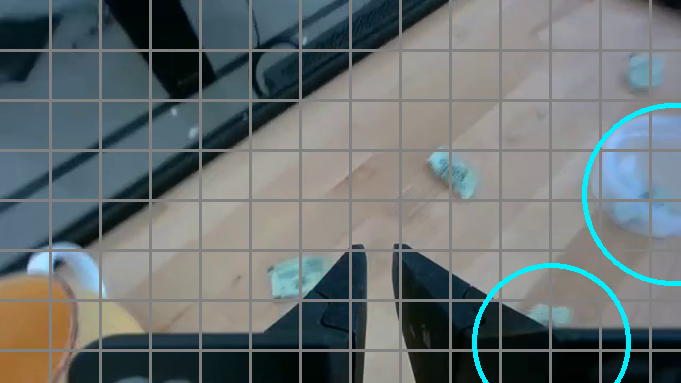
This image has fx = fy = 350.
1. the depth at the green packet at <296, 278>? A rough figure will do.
Roughly 293 mm from the viewpoint.
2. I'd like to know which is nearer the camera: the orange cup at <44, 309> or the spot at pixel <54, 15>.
the orange cup at <44, 309>
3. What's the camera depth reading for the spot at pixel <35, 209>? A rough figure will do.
Looks like 1380 mm.
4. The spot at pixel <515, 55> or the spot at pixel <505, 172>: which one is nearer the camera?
That's the spot at pixel <505, 172>.
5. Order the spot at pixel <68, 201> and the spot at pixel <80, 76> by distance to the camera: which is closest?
Should be the spot at pixel <68, 201>.
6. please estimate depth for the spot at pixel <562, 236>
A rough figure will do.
303 mm or so.
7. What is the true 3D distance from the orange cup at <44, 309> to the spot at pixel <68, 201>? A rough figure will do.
About 1539 mm apart.
